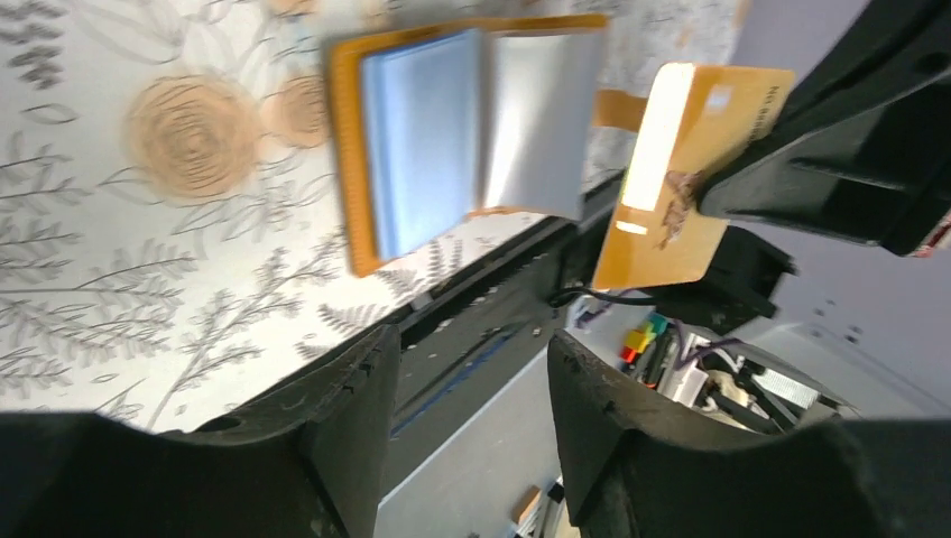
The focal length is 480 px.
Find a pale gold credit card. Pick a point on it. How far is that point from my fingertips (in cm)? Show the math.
Where the fingertips would meet: pixel (470, 335), depth ≈ 14.9 cm
Pale gold credit card: pixel (714, 103), depth ≈ 15.6 cm
Ahead = object depth - fingertip depth = 15.6 - 14.9 = 0.7 cm
Right of the fingertips ≈ 7.9 cm
Down from the fingertips ≈ -7.4 cm
Straight-line distance = sqrt(ahead^2 + right^2 + down^2) = sqrt(0.7^2 + 7.9^2 + (-7.4)^2) = 10.8 cm
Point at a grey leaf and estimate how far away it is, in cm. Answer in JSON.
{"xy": [51, 114], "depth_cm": 12.1}
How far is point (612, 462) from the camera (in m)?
0.073
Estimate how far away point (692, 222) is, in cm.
18.0
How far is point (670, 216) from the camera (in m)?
0.176
